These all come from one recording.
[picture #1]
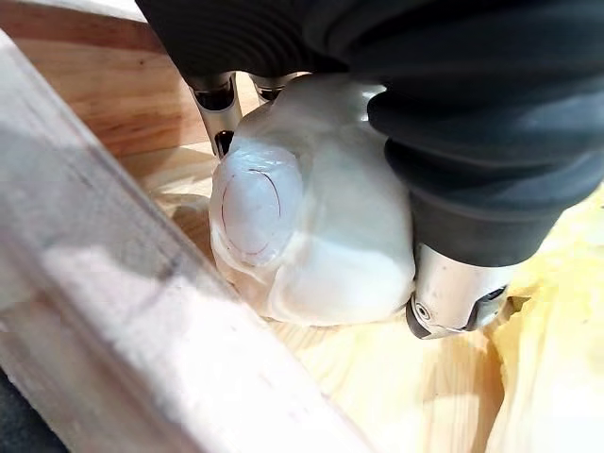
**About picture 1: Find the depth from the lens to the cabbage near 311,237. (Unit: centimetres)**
Around 6.7 cm.

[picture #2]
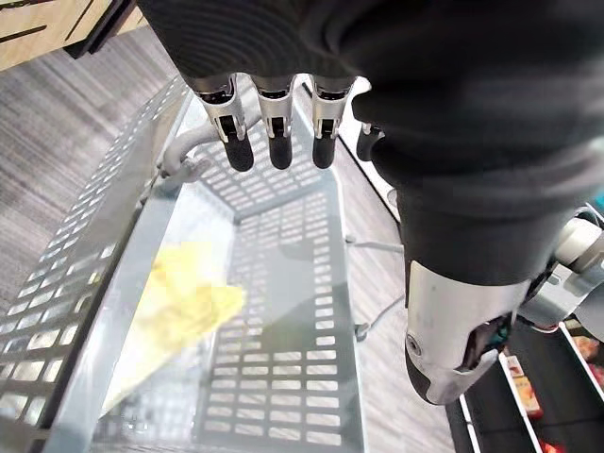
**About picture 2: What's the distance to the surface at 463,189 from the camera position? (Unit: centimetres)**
Around 6.2 cm.

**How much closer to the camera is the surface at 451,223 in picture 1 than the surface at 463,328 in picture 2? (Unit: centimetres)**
3.9 cm.

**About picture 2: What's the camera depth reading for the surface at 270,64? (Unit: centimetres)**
Around 8.5 cm.

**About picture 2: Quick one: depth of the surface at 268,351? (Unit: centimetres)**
Around 33.7 cm.

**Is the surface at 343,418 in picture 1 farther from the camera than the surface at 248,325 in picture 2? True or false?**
False.

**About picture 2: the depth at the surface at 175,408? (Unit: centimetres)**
Around 31.0 cm.

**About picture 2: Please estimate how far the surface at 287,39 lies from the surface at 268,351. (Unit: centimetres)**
Around 32.5 cm.

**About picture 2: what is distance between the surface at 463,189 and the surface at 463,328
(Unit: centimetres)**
Around 6.3 cm.

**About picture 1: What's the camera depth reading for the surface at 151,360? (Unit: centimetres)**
Around 5.6 cm.

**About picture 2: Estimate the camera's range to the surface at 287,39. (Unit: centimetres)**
Around 7.5 cm.

